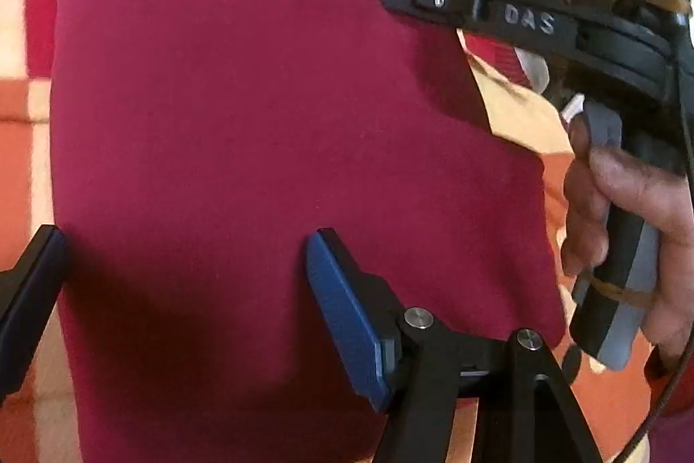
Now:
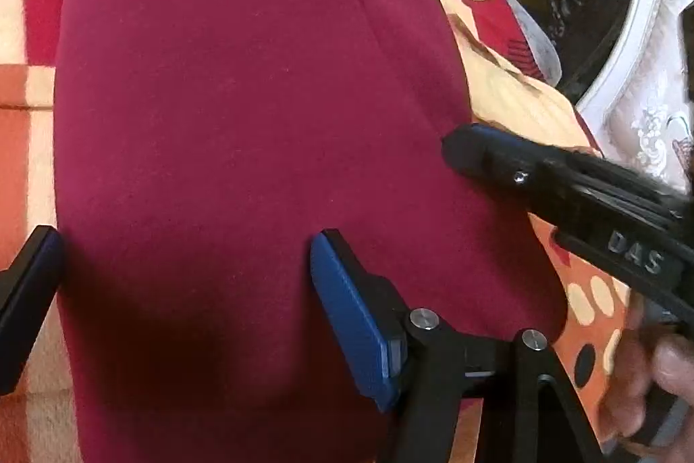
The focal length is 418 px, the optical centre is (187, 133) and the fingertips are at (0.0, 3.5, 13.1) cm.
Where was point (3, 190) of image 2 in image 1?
[6, 198]
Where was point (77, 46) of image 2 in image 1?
[75, 56]
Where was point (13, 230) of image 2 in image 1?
[17, 236]
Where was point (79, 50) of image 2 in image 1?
[76, 60]
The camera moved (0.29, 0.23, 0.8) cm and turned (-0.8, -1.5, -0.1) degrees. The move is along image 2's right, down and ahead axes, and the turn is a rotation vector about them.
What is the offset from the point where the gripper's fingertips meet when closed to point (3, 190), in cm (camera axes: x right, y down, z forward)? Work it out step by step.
Same point in image 1: (6, 198)
Lens distortion: significant, but it mostly cancels in the depth
Corrected for the turn = (6, 198) rotated by (0.8, 1.5, 0.1) degrees = (19, 191)
Shift in x = 19 - 3 = 16 px
Pixels from centre = 19 - 187 = -168 px
Depth = (focal length * move right - pixels from centre * move ahead) / shift = (418 * 0.29 - (-168) * 0.8) / 16 = (121.22 - (-134.4)) / 16 = 255.62 / 16 = 16.0 cm
Right of the camera ~ -7.6 cm
Down from the camera ~ 2.3 cm
Offset = (right, down, depth) - fingertips = (-7.6, 2.3, 16.0) - (0.0, 3.5, 13.1) = (-7.6, -1.2, 2.9) cm
Between the fingers? no
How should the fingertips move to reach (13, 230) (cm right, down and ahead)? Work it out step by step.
Same point in image 1: (17, 236)
Lens distortion: significant, but it mostly cancels in the depth
Corrected for the turn = (17, 236) rotated by (0.8, 1.5, 0.1) degrees = (30, 229)
Shift in x = 30 - 13 = 17 px
Pixels from centre = 30 - 187 = -157 px
Depth = (focal length * move right - pixels from centre * move ahead) / shift = (418 * 0.29 - (-157) * 0.8) / 17 = (121.22 - (-125.6)) / 17 = 246.82 / 17 = 14.5 cm
Right of the camera ~ -6.6 cm
Down from the camera ~ 3.6 cm
Offset = (right, down, depth) - fingertips = (-6.6, 3.6, 14.5) - (0.0, 3.5, 13.1) = (-6.6, 0.1, 1.4) cm
Between the fingers? no
